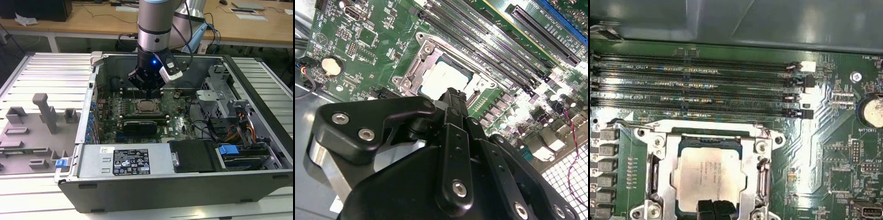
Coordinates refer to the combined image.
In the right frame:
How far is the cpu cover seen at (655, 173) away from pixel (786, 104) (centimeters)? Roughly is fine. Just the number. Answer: 10
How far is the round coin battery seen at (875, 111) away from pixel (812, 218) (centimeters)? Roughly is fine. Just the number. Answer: 8
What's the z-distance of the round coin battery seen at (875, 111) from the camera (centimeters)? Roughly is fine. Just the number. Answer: 23
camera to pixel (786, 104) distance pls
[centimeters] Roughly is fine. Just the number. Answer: 22
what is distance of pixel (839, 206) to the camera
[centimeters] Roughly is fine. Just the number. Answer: 23
